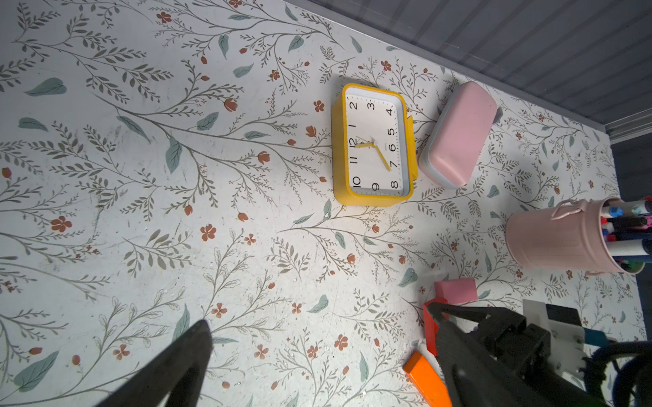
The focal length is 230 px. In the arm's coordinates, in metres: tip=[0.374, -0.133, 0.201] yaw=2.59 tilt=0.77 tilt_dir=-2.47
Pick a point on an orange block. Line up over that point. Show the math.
Orange block: pixel (417, 368)
Spot straight below the gripper: (276, 289)
Gap right in the image ≈ 0.175 m
Gap up in the image ≈ -0.090 m
Image right, in the arm's axes = (cos(yaw), sin(yaw)) = (cos(2.59), sin(2.59)) = (-0.852, 0.524)
Image up, in the arm's axes = (-sin(yaw), cos(yaw)) = (-0.524, -0.852)
Move = gap right × image right + gap up × image up = 0.175 × (-0.852, 0.524) + (-0.090) × (-0.524, -0.852) = (-0.102, 0.168) m
Target = tip + move = (0.374, -0.133) + (-0.102, 0.168) = (0.272, 0.035) m
Distance to move = √((-0.102)² + 0.168²) = 0.197 m
Lined up before the move (within 0.02 m)? 0.197 ≥ 0.02, so no
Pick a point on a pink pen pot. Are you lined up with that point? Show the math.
Pink pen pot: pixel (553, 238)
Spot straight below the gripper: (276, 289)
Gap right in the image ≈ 0.375 m
Gap up in the image ≈ 0.059 m
Image right, in the arm's axes = (cos(yaw), sin(yaw)) = (cos(2.59), sin(2.59)) = (-0.852, 0.524)
Image up, in the arm's axes = (-sin(yaw), cos(yaw)) = (-0.524, -0.852)
Move = gap right × image right + gap up × image up = 0.375 × (-0.852, 0.524) + 0.059 × (-0.524, -0.852) = (-0.350, 0.146) m
Target = tip + move = (0.374, -0.133) + (-0.350, 0.146) = (0.024, 0.013) m
Distance to move = √((-0.350)² + 0.146²) = 0.379 m
Lined up (within 0.02 m)? 0.379 ≥ 0.02, so no
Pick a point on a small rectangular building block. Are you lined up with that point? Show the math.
Small rectangular building block: pixel (458, 291)
Spot straight below the gripper: (276, 289)
Gap right in the image ≈ 0.249 m
Gap up in the image ≈ -0.009 m
Image right, in the arm's axes = (cos(yaw), sin(yaw)) = (cos(2.59), sin(2.59)) = (-0.852, 0.524)
Image up, in the arm's axes = (-sin(yaw), cos(yaw)) = (-0.524, -0.852)
Move = gap right × image right + gap up × image up = 0.249 × (-0.852, 0.524) + (-0.009) × (-0.524, -0.852) = (-0.207, 0.138) m
Target = tip + move = (0.374, -0.133) + (-0.207, 0.138) = (0.167, 0.005) m
Distance to move = √((-0.207)² + 0.138²) = 0.249 m
Lined up (within 0.02 m)? 0.249 ≥ 0.02, so no
